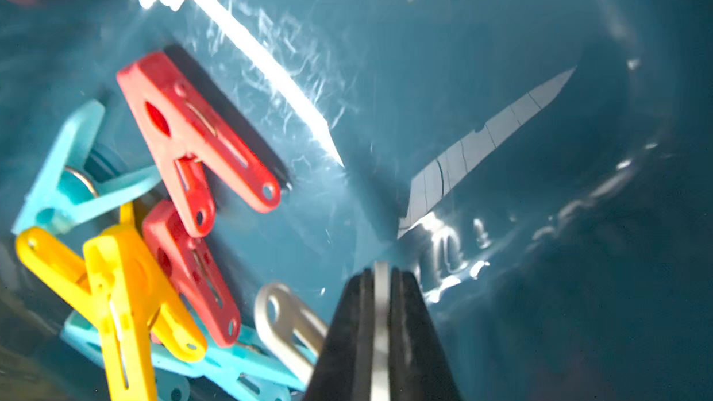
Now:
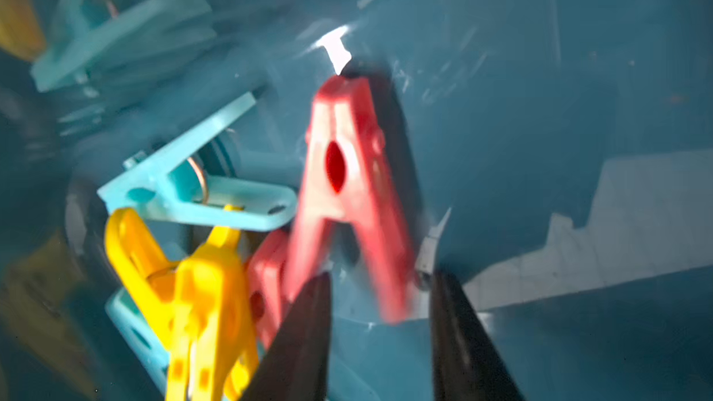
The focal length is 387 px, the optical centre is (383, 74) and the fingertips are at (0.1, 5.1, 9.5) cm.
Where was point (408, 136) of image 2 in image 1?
[214, 81]
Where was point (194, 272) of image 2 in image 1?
[97, 247]
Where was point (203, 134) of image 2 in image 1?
[65, 141]
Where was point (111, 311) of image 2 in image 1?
[65, 336]
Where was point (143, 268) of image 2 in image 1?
[68, 273]
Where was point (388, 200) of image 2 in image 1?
[212, 126]
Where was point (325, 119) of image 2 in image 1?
[131, 88]
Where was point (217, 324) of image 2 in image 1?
[123, 276]
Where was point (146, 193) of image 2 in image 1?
[47, 212]
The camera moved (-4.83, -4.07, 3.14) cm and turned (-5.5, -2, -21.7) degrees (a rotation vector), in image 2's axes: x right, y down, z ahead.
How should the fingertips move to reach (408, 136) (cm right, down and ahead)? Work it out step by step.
Same point in image 1: (214, 81)
Lens distortion: small
With the camera's turn undone = (214, 81) rotated by (5.5, 2, 21.7) degrees = (244, -16)
Shift in x = 244 - 408 = -164 px
Pixels from centre = 244 - 383 = -139 px
Depth = (focal length * move right - pixels from centre * move ahead) / shift = (387 * (-4.83) - (-139) * 3.14) / (-164) = (-1869.21 - (-436.46)) / (-164) = -1432.75 / (-164) = 8.7 cm
Right of the camera = (x - centre x) * depth / focal length = (408 - 383) * 8.7 / 387 = 0.6 cm
Down from the camera = (y - centre y) * depth / focal length = (136 - 74) * 8.7 / 387 = 1.4 cm
Offset = (right, down, depth) - fingertips = (0.6, 1.4, 8.7) - (0.1, 5.1, 9.5) = (0.5, -3.7, -0.8) cm
Would closing now pinch that exact spot? no
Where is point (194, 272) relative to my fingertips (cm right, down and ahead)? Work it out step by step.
Same point in image 1: (97, 247)
Lens distortion: small
With the camera's turn undone = (97, 247) rotated by (5.5, 2, 21.7) degrees = (89, 93)
Shift in y = 93 - 272 = -179 px
Pixels from centre = 93 - 74 = 19 px
Depth = (focal length * move down - pixels from centre * move ahead) / shift = (387 * (-4.07) - 19 * 3.14) / (-179) = (-1575.09 - 59.66) / (-179) = -1634.75 / (-179) = 9.1 cm
Right of the camera ≈ -4.5 cm
Down from the camera ≈ 4.4 cm
Offset = (right, down, depth) - fingertips = (-4.5, 4.4, 9.1) - (0.1, 5.1, 9.5) = (-4.6, -0.7, -0.4) cm
Would closing now pinch that exact spot? maybe
